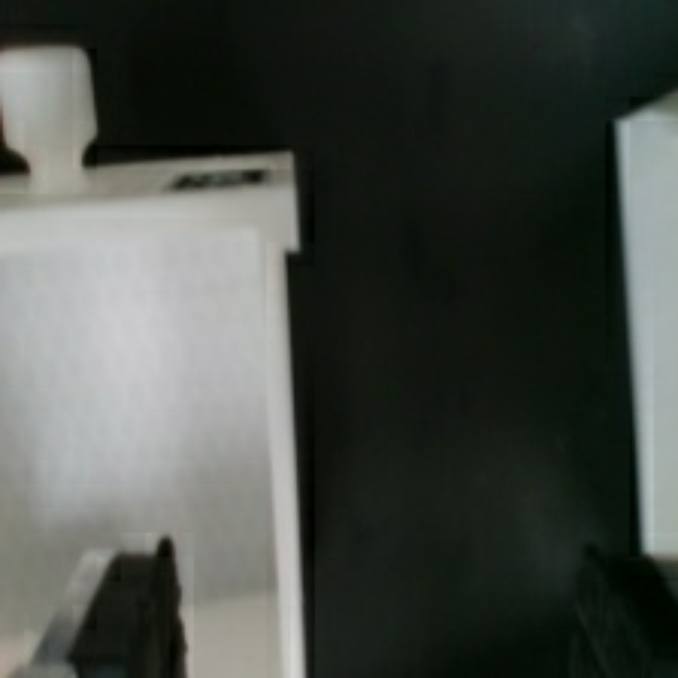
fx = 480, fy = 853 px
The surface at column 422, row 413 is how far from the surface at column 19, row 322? I'd say 126 millimeters.
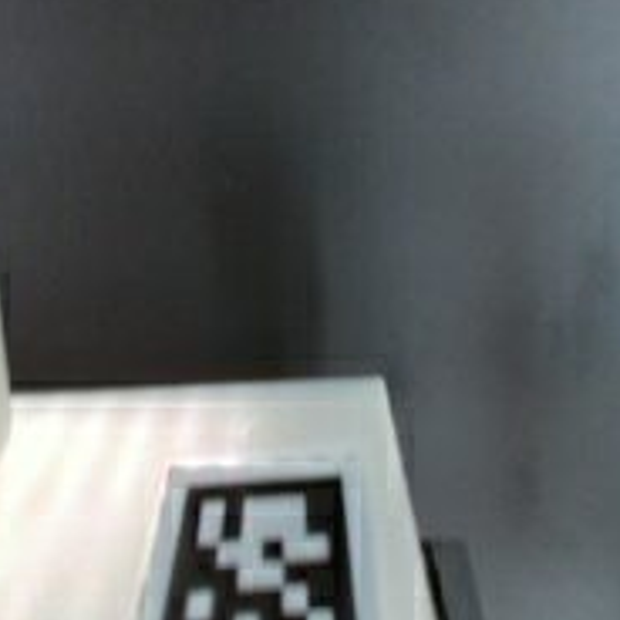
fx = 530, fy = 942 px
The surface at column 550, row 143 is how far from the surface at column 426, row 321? I'd say 27 millimeters.
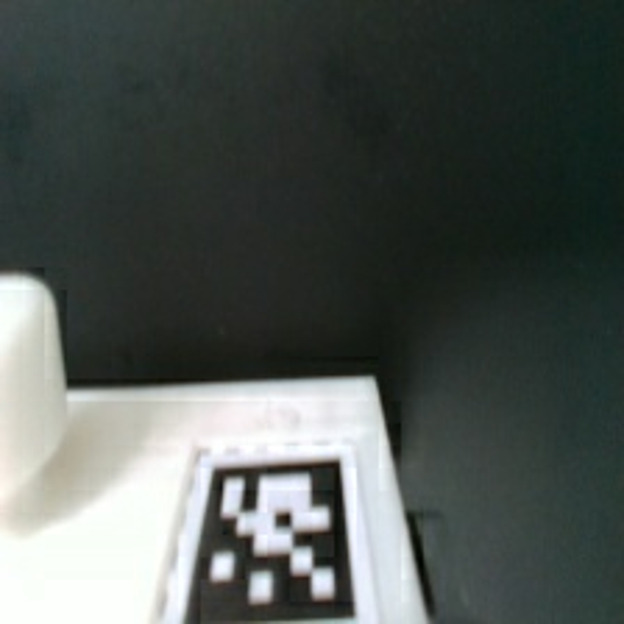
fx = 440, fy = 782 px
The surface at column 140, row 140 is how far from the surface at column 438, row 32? I'd say 60 millimeters.
